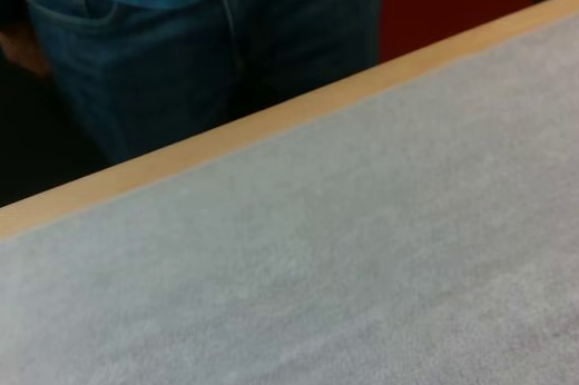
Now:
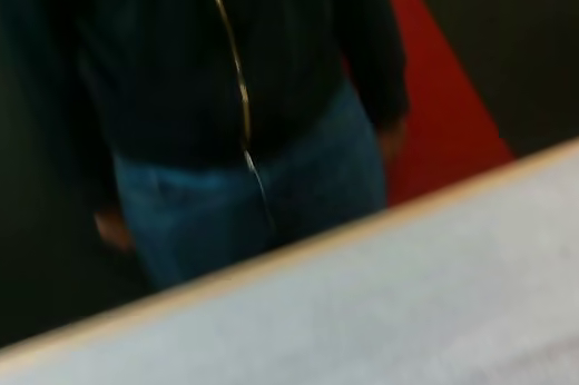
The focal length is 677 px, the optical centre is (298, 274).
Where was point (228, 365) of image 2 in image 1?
[190, 240]
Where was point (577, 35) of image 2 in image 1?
out of view
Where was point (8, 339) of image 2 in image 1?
out of view
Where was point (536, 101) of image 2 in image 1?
out of view
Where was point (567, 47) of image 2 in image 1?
out of view
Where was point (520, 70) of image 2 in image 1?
out of view
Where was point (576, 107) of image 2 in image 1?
out of view
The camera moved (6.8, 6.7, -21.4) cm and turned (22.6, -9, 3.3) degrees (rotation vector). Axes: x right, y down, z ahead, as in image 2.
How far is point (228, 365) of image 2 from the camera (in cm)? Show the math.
Same point in image 1: (190, 240)
Lens distortion: small
Without the rotation = (190, 240) rotated by (-22.6, 9, -3.3) degrees = (301, 519)
Parallax in y = 519 - 365 = 154 px
Pixels from centre = 519 - 274 = 245 px
Depth = (focal length · move down - pixels from centre · move ahead) / parallax = (677 · 6.7 - 245 · (-21.4)) / 154 = (4535.9 - (-5243)) / 154 = 9778.9 / 154 = 63.5 cm
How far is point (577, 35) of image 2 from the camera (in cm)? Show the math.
Same point in image 1: out of view, so can't triangulate
Depth by eye ≈ 178.0 cm
